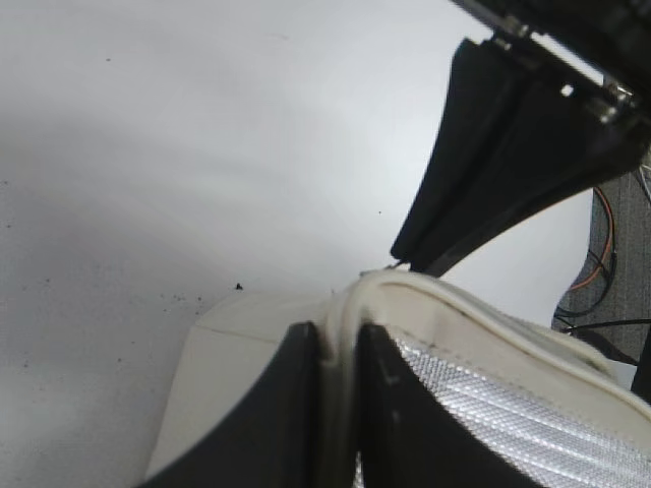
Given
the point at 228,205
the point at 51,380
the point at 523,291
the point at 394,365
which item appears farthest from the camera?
the point at 523,291

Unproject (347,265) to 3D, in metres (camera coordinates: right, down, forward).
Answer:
(0.012, 0.022, 0.281)

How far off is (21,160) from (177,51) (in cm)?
9.4

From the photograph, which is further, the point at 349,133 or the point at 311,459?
the point at 349,133

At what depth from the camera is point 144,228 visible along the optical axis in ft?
0.81

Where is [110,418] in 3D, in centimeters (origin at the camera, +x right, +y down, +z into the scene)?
(-9.7, 8.6, 22.7)

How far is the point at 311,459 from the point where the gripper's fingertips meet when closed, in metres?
0.03

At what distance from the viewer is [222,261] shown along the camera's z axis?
25.7cm

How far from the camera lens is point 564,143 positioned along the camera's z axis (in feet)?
0.45

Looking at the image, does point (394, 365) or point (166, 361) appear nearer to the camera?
point (394, 365)

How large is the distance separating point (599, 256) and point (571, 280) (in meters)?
1.24

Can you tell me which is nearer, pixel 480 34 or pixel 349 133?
pixel 349 133

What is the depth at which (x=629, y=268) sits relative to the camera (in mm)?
1445

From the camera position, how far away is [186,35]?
0.888 feet

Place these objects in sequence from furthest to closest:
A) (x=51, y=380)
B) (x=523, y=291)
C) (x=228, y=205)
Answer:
(x=523, y=291) → (x=228, y=205) → (x=51, y=380)

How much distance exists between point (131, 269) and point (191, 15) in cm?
14.1

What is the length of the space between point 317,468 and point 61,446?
17.0 centimetres

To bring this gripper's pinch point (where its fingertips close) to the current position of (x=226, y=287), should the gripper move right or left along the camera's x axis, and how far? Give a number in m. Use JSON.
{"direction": "left", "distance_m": 0.053}

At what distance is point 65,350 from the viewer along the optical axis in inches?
8.84

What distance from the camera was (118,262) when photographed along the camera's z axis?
239 millimetres

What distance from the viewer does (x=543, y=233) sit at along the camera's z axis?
0.34 m

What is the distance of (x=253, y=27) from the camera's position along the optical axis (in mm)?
286

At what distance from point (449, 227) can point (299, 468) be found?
0.10m

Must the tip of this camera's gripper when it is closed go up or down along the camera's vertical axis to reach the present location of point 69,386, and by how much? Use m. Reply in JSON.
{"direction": "down", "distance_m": 0.035}

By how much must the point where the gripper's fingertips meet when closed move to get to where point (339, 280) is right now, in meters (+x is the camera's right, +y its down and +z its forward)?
(0.005, -0.006, 0.158)

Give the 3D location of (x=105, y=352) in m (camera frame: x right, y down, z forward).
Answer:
(-0.101, 0.057, 0.230)

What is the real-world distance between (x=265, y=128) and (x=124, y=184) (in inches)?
3.16
